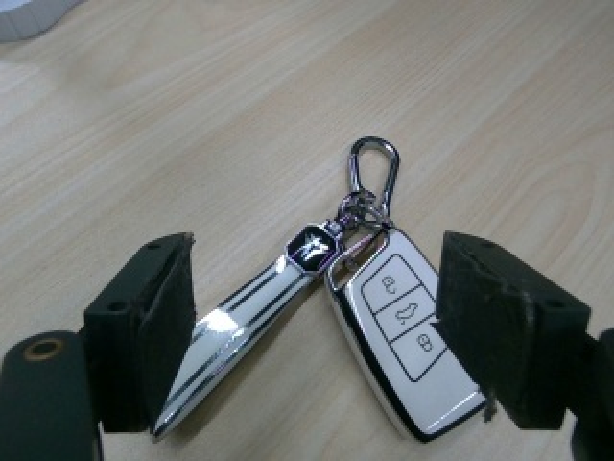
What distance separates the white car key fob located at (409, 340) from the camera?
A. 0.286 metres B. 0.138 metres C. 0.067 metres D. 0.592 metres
B
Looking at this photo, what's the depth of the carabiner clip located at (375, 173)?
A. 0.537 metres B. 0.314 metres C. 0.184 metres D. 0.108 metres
C
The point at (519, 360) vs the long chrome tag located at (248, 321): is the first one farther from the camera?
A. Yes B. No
B
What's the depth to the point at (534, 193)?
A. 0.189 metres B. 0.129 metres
A
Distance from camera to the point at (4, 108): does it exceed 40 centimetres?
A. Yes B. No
B
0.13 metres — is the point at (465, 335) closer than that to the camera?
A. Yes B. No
A
